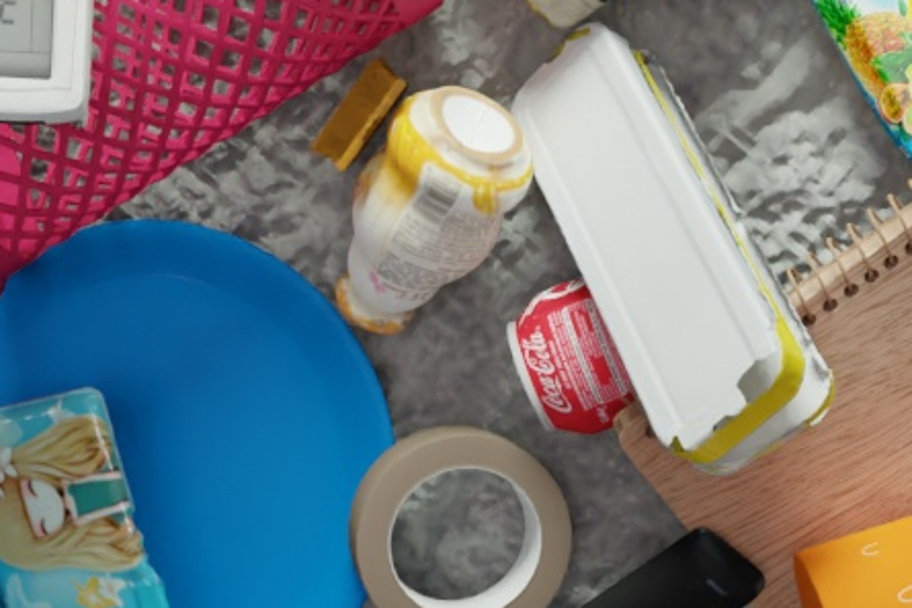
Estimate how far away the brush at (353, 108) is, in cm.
76.1
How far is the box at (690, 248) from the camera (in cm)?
74.1
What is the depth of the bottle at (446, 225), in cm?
78.6
